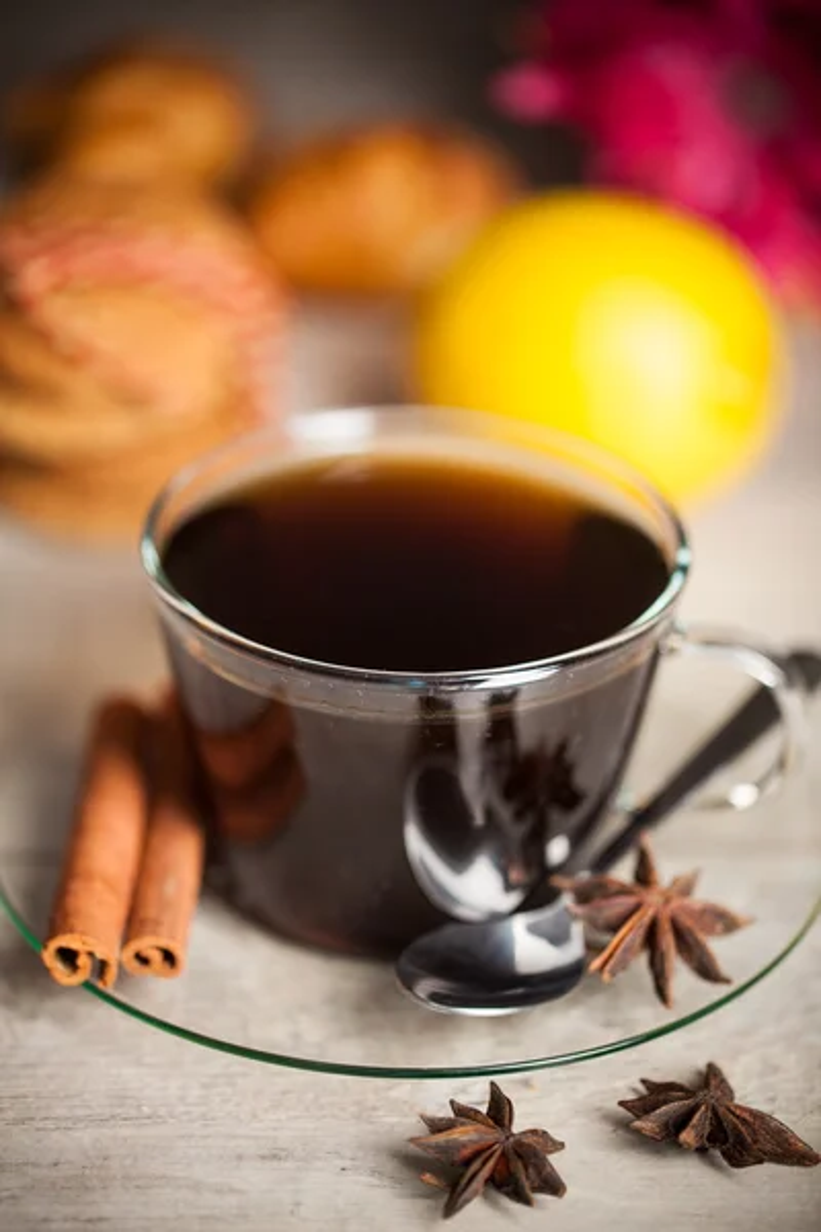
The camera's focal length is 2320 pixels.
[request] Need to know how long the rim of glass cup at x=448, y=426 is before moving on.
1. 93 millimetres
2. 50 millimetres
[reply] 1
[request] Need to know how long the star anise at x=651, y=922 is before moving on.
1. 20 millimetres
2. 31 millimetres
[reply] 2
[request] How wide should I open the fingers to get around the cinnamon stick at x=101, y=851? Roughly is fine.
[reply] 11 millimetres
[request] closer to camera: the round cookie at x=378, y=206 or the star anise at x=651, y=922?
1. the star anise
2. the round cookie
[reply] 1
[request] Tell me how wide the glass tea cup at x=407, y=740 is.
1. 43 millimetres
2. 87 millimetres
[reply] 2
